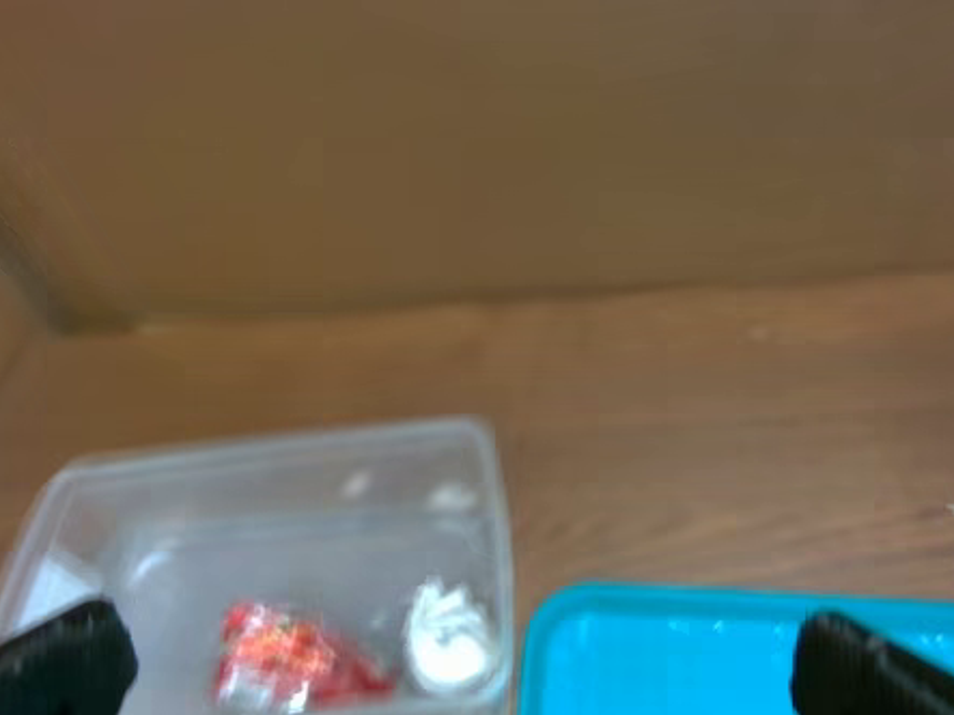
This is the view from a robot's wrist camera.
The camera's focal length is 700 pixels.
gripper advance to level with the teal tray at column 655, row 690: 24.4 centimeters.
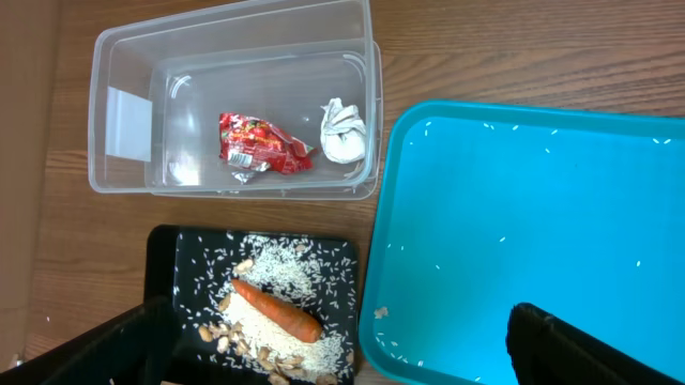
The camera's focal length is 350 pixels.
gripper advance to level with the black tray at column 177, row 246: 31.2 centimeters.
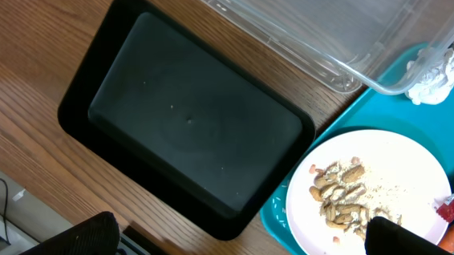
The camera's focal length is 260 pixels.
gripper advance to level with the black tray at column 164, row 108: 24.6 centimeters.
